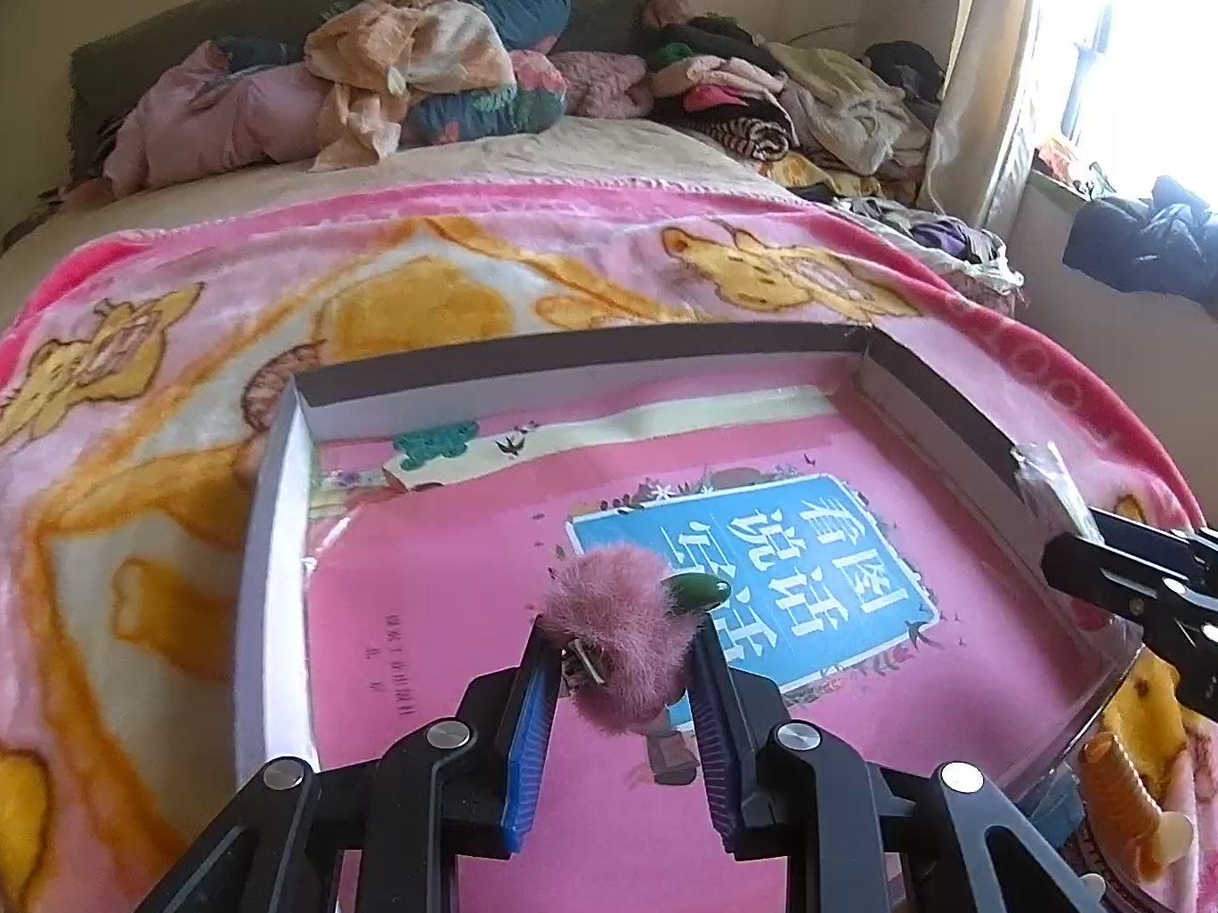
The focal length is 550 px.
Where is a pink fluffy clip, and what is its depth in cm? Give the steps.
Location: (622, 626)
Edge pixels: (544, 602), (684, 665)
Apparent size = √((684 − 544)² + (665 − 602)²) = 154 px
Actual size ≈ 3.0 cm
Depth = focal length × actual size ÷ apparent size = 550 × 3.0 ÷ 154 = 10.7 cm
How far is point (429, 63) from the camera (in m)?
0.722
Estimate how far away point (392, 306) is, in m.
0.308
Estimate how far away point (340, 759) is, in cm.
12.5
